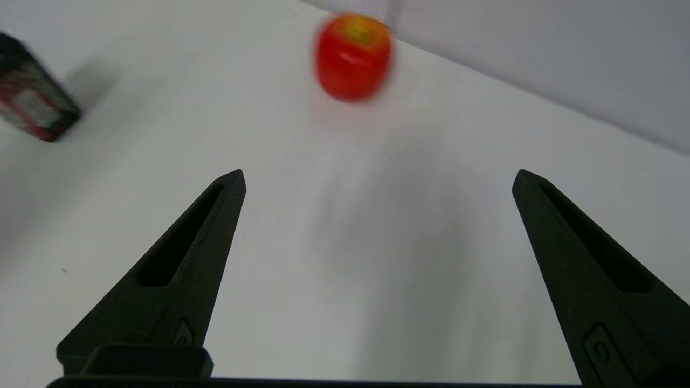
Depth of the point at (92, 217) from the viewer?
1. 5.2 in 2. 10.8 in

2. 10.8 in

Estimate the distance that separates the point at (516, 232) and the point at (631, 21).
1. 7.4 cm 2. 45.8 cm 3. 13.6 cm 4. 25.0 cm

4. 25.0 cm

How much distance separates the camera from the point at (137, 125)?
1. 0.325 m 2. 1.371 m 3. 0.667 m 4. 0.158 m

1. 0.325 m

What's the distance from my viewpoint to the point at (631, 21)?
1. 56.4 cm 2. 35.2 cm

2. 35.2 cm

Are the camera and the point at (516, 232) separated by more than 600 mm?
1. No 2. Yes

1. No

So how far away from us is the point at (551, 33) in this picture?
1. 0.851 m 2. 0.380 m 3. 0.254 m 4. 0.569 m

2. 0.380 m

